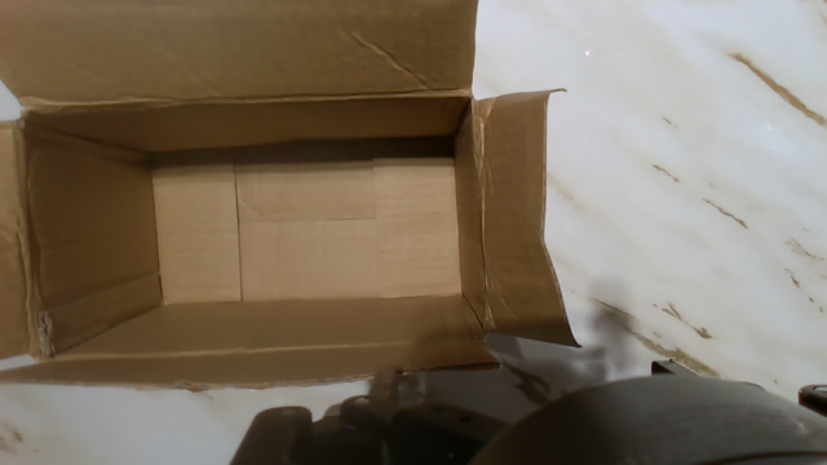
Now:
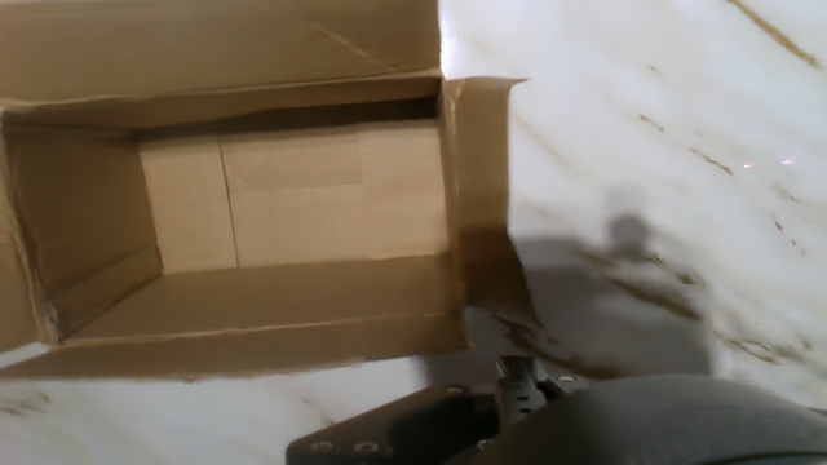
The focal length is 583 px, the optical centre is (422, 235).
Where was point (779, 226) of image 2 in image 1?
[796, 282]
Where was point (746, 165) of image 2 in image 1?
[760, 219]
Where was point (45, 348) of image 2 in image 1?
[35, 360]
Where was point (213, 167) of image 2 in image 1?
[226, 195]
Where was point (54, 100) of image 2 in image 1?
[80, 100]
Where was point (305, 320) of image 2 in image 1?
[317, 343]
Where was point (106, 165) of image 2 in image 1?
[119, 185]
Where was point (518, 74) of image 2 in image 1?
hidden
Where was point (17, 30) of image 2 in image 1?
[55, 20]
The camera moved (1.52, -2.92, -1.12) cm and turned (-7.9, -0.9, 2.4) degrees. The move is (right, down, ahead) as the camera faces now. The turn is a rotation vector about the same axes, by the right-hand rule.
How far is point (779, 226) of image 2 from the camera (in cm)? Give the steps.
Same point in image 1: (796, 282)
Lens distortion: small
Without the rotation = (796, 282) rotated by (7.9, 0.9, -2.4) degrees = (809, 185)
Disparity in y = 185 - 226 = -41 px
Pixels from centre = 185 - 235 = -50 px
Depth = (focal length * move down - pixels from centre * move ahead) / disparity = (583 * (-2.92) - (-50) * (-1.12)) / (-41) = (-1702.36 - 56) / (-41) = -1758.36 / (-41) = 42.9 cm
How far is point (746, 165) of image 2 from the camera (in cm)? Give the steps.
Same point in image 1: (760, 219)
Lens distortion: small
Without the rotation = (760, 219) rotated by (7.9, 0.9, -2.4) degrees = (775, 122)
Disparity in y = 122 - 165 = -43 px
Pixels from centre = 122 - 235 = -113 px
Depth = (focal length * move down - pixels from centre * move ahead) / disparity = (583 * (-2.92) - (-113) * (-1.12)) / (-43) = (-1702.36 - 126.56) / (-43) = -1828.92 / (-43) = 42.5 cm
